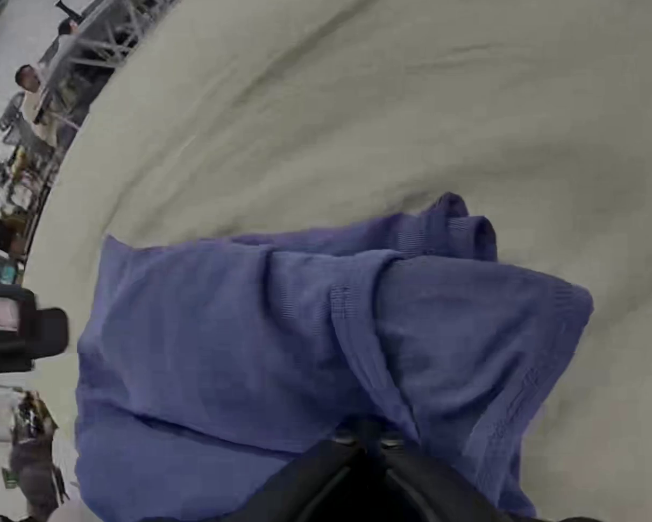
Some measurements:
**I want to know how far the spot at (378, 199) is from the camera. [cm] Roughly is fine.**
13 centimeters

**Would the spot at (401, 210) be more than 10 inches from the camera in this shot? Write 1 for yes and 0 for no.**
0

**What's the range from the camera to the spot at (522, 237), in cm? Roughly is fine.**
10 centimeters

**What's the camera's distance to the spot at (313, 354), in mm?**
102 millimeters

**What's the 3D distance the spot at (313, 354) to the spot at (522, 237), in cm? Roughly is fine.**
9 centimeters

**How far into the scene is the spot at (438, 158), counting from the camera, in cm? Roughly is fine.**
12 centimeters

